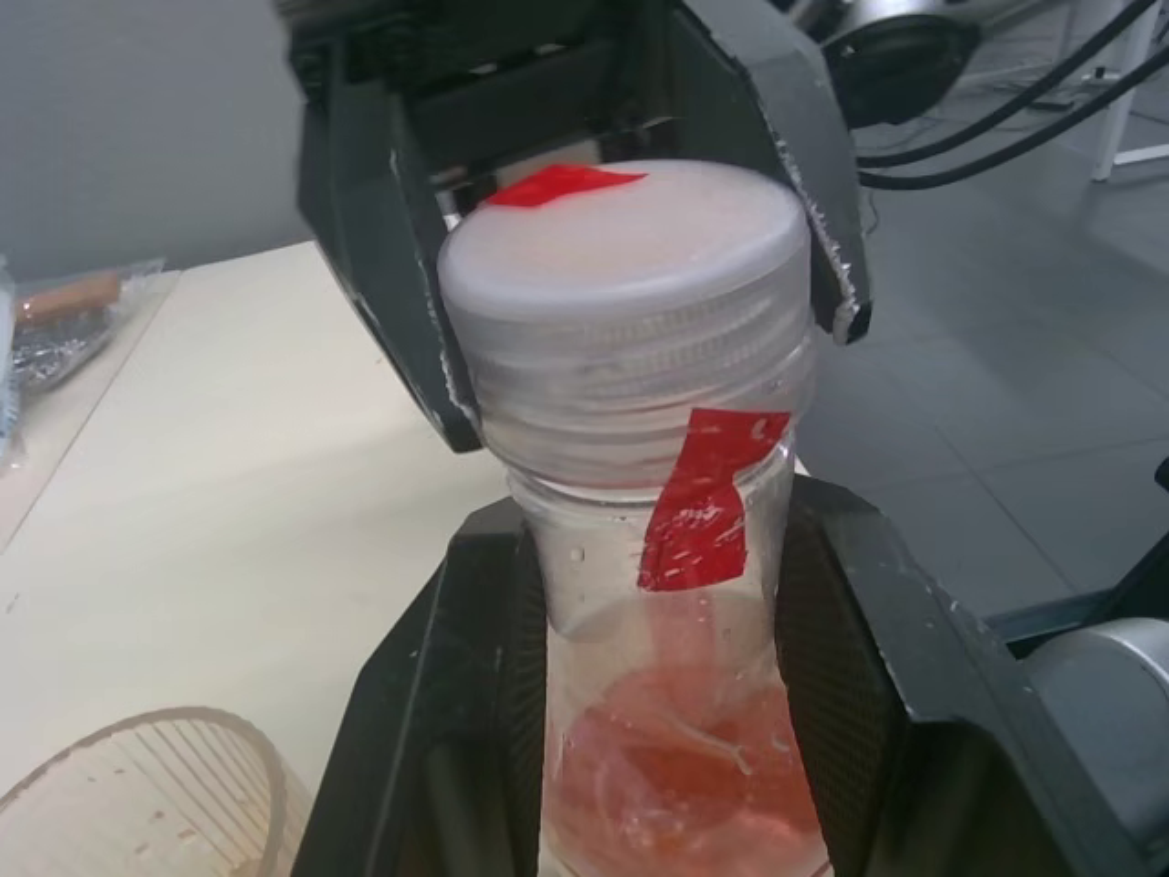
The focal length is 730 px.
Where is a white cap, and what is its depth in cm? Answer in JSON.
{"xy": [627, 306], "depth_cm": 5.8}
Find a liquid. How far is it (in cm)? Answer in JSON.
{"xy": [676, 777], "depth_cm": 9.7}
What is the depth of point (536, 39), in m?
0.110
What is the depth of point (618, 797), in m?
0.100
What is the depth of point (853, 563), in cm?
6.7
